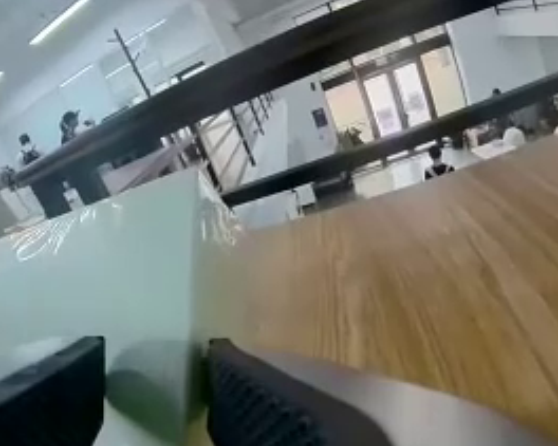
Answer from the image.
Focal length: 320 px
Q1. Which one's further back, pixel (392, 115) or pixel (438, 326)?
A1. Pixel (392, 115).

Q2. How much extra depth does pixel (398, 182) have over pixel (216, 170)? Answer in centimeters.
A2. About 600 centimetres.

Q3. Depth estimate for pixel (3, 20), please. Answer in centimeters.
A3. About 328 centimetres.

Q4. Which of the two, pixel (165, 125) or pixel (79, 62), is further from the camera?
A4. Pixel (79, 62).

Q5. Not the pixel distance, the real one: how far is pixel (3, 20) from pixel (79, 62)? Answer in centimeters.
A5. About 165 centimetres.

